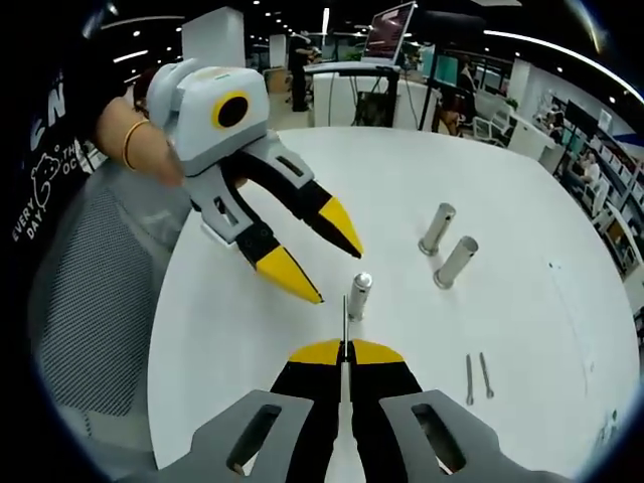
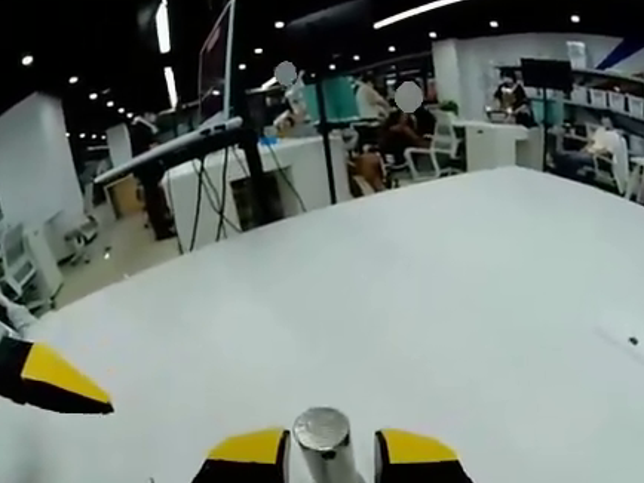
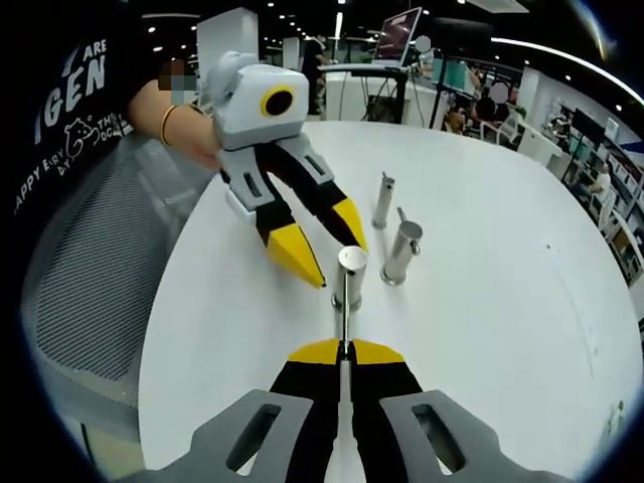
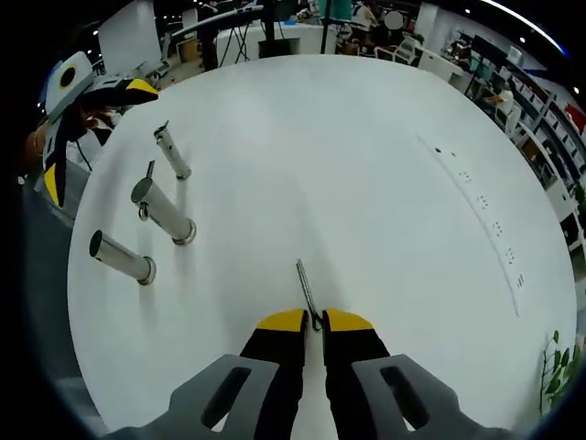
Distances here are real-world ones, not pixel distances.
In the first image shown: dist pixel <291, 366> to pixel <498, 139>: 391.2 cm
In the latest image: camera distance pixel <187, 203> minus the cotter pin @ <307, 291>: 2.9 cm
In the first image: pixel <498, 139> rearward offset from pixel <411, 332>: 217.7 cm
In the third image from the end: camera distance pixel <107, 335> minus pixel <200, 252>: -17.1 cm
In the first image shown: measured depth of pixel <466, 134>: 176.7 cm
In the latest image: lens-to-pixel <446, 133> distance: 24.5 cm
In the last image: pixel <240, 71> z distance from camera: 32.4 cm
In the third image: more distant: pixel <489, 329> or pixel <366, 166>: Pixel <366, 166>
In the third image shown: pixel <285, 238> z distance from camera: 13.5 cm
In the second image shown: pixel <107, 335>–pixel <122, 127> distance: 527.1 cm
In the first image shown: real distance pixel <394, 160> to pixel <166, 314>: 44.1 cm
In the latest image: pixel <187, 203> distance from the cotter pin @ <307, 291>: 13.4 cm
